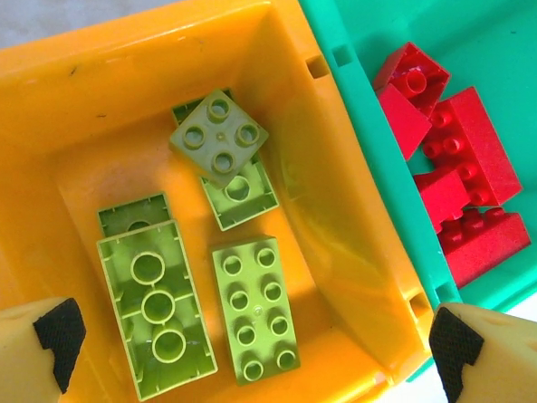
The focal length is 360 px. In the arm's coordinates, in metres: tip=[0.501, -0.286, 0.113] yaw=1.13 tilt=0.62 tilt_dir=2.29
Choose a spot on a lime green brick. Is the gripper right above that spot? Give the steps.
Lime green brick: at (249, 269)
Where the gripper would land: (210, 278)
Offset right in the image ≈ 0.018 m
Offset up in the image ≈ 0.005 m
Image right, in the arm's axes = (cos(yaw), sin(yaw)) = (cos(1.13), sin(1.13)) = (0.427, 0.904)
Image up, in the arm's axes = (-sin(yaw), cos(yaw)) = (-0.904, 0.427)
Move = offset right × image right + offset up × image up = 0.018 × (0.427, 0.904) + 0.005 × (-0.904, 0.427) = (0.003, 0.018) m
Target = tip + move = (0.501, -0.286) + (0.003, 0.018) = (0.504, -0.268) m
Distance to move = √(0.003² + 0.018²) = 0.018 m
Lined up (within 0.02 m)? 0.018 < 0.02, so yes
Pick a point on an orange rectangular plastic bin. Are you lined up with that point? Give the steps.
Orange rectangular plastic bin: at (71, 126)
Where the gripper would land: (210, 278)
Offset right in the image ≈ -0.061 m
Offset up in the image ≈ 0.065 m
Image right, in the arm's axes = (cos(yaw), sin(yaw)) = (cos(1.13), sin(1.13)) = (0.427, 0.904)
Image up, in the arm's axes = (-sin(yaw), cos(yaw)) = (-0.904, 0.427)
Move = offset right × image right + offset up × image up = -0.061 × (0.427, 0.904) + 0.065 × (-0.904, 0.427) = (-0.085, -0.027) m
Target = tip + move = (0.501, -0.286) + (-0.085, -0.027) = (0.416, -0.313) m
Distance to move = √((-0.085)² + (-0.027)²) = 0.089 m
Lined up (within 0.02 m)? 0.089 ≥ 0.02, so no
